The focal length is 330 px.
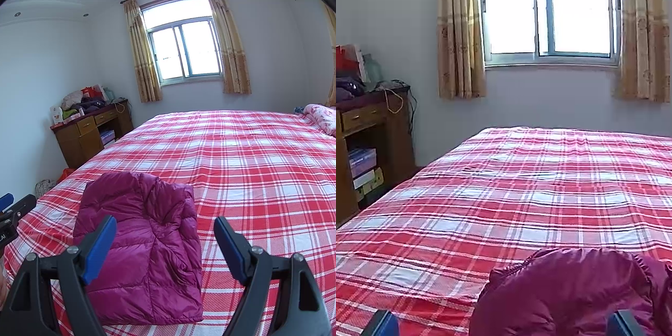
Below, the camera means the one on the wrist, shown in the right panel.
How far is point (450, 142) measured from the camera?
2.512 meters

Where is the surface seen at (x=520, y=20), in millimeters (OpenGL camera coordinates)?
(121, 1082, -2255)

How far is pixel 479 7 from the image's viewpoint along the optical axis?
216.9 cm

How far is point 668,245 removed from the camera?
510mm

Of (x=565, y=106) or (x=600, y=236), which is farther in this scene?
(x=565, y=106)

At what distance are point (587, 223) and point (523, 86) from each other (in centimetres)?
180.7

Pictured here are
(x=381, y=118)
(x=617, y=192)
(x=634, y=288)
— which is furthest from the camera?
(x=381, y=118)

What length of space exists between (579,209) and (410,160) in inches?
80.10

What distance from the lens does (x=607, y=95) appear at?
2152 millimetres

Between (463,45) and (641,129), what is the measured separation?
1328 mm

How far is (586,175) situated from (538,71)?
1533mm

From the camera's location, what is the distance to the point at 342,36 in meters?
2.290

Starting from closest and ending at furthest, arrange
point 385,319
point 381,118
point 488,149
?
point 385,319 < point 488,149 < point 381,118

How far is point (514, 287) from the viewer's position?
0.270 metres

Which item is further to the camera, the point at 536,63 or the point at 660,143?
the point at 536,63

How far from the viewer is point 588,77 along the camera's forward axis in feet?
7.063

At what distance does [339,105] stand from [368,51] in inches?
38.42

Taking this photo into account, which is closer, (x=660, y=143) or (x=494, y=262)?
(x=494, y=262)

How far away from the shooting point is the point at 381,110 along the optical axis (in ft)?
6.982

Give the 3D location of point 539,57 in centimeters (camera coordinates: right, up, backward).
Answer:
(24.8, 78.8, -226.2)

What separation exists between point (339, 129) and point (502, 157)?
1139mm

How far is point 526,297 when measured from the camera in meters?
0.263

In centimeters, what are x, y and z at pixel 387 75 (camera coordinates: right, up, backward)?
(-91.2, 75.8, -247.0)
